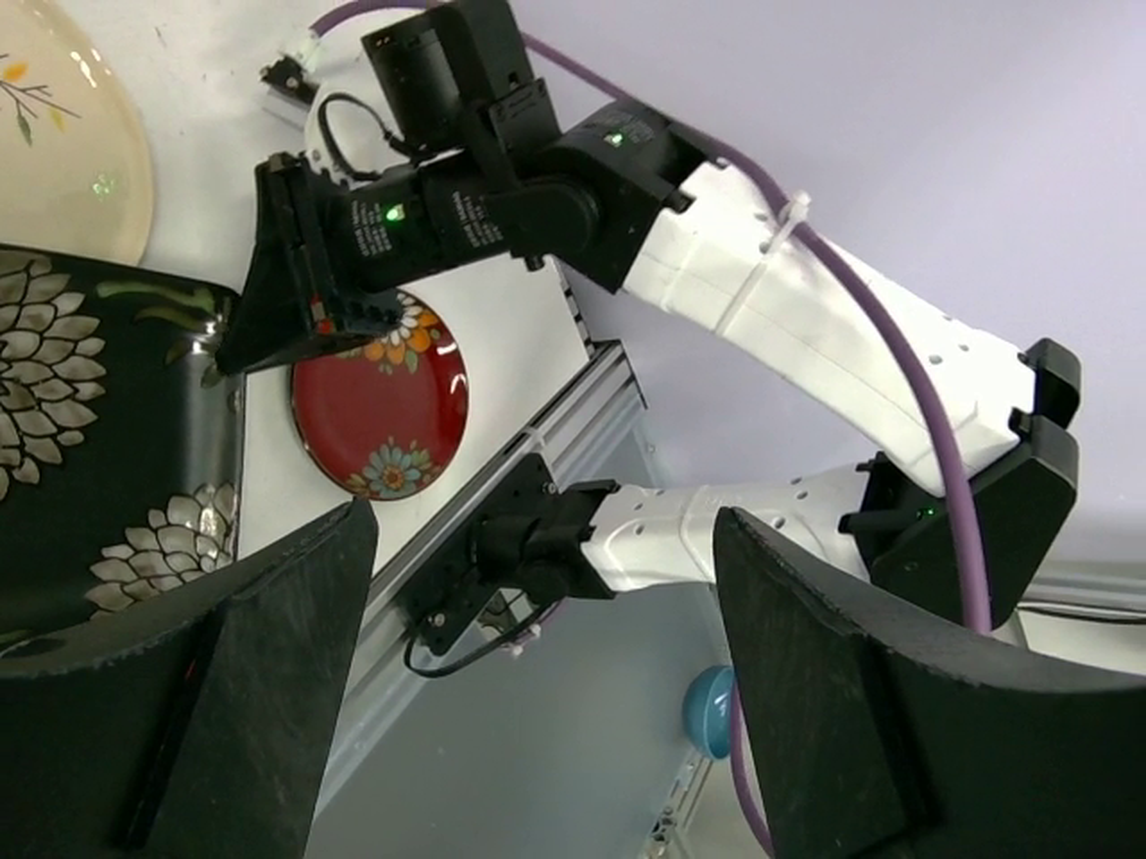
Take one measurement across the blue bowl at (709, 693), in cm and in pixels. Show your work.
Actual size ≈ 10.5 cm
Opposite edges: (706, 755), (709, 668)
Size in pixels = √((709 − 706)² + (755 − 668)²) = 87 px
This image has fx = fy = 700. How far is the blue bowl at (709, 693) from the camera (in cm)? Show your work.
Depth = focal length × actual size / size in pixels = 700 × 10.5 / 87 = 84.5 cm
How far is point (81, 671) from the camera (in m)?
0.06
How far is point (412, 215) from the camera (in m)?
0.36
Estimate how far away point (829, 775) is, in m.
0.08
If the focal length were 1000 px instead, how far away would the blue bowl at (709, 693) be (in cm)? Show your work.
Depth = focal length × actual size / size in pixels = 1000 × 10.5 / 87 = 120.7 cm
